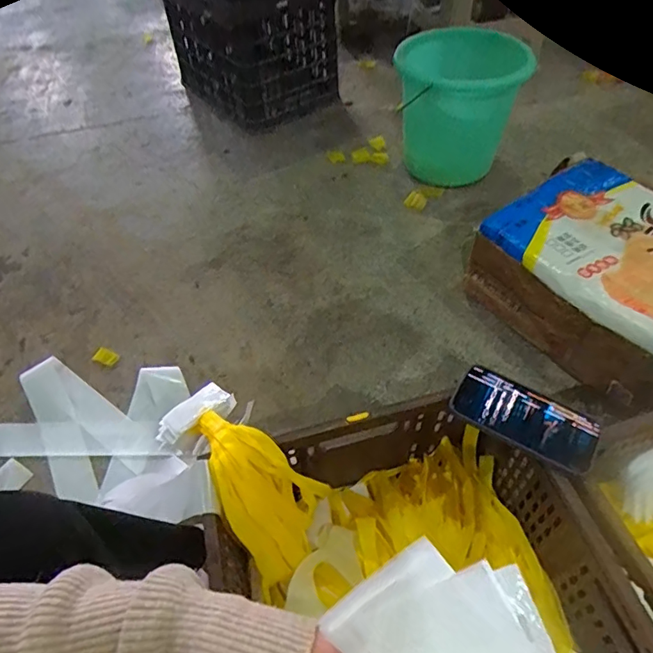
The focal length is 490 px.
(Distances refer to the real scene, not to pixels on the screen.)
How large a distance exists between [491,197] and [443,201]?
118mm

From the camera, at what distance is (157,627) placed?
0.213m

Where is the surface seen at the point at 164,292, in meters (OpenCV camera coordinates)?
(-0.353, -0.073, 1.075)

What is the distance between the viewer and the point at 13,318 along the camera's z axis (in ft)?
3.366

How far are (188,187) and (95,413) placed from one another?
0.700 m

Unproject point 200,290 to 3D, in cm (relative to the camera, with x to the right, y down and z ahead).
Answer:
(-27.6, -7.8, 107.8)

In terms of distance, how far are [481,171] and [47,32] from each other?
1.699 m

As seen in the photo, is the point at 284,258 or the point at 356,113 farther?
the point at 356,113

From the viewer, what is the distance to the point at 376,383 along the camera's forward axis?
905 mm

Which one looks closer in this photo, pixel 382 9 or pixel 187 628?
pixel 187 628

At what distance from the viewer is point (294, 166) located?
4.466 ft

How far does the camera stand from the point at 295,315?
3.334ft

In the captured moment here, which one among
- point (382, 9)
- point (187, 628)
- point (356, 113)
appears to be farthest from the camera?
point (382, 9)

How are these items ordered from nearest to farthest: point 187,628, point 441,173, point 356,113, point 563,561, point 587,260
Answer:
1. point 187,628
2. point 563,561
3. point 587,260
4. point 441,173
5. point 356,113

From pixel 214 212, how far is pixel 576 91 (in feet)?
4.086

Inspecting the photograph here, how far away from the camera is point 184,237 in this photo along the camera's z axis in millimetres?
1205

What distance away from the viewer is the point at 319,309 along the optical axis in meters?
1.025

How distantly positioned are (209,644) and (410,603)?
0.086m

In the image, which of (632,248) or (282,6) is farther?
(282,6)

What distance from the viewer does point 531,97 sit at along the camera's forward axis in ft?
5.203

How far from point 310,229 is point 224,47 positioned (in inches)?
24.26

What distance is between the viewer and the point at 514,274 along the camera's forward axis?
0.918 metres

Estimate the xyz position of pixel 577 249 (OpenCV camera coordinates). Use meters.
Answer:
(0.427, -0.131, 0.841)
